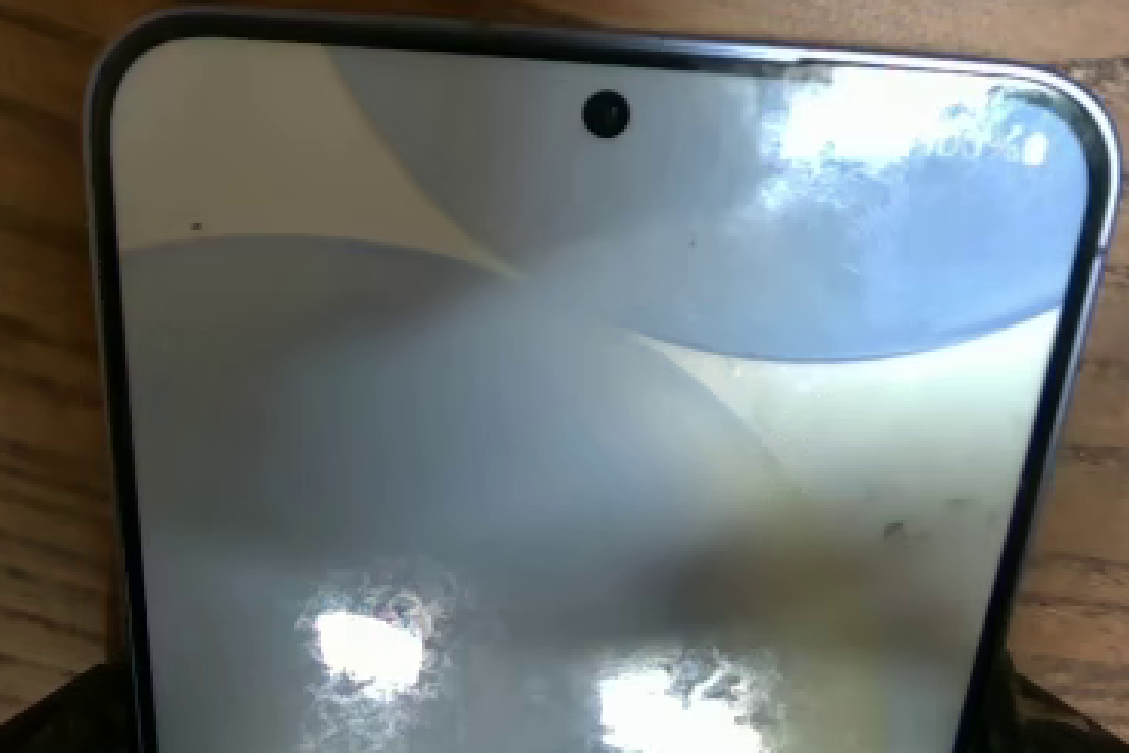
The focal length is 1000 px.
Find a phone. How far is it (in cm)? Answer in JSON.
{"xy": [598, 313], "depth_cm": 7.4}
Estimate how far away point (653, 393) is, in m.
0.08
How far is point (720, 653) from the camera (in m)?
0.08
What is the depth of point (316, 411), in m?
0.08
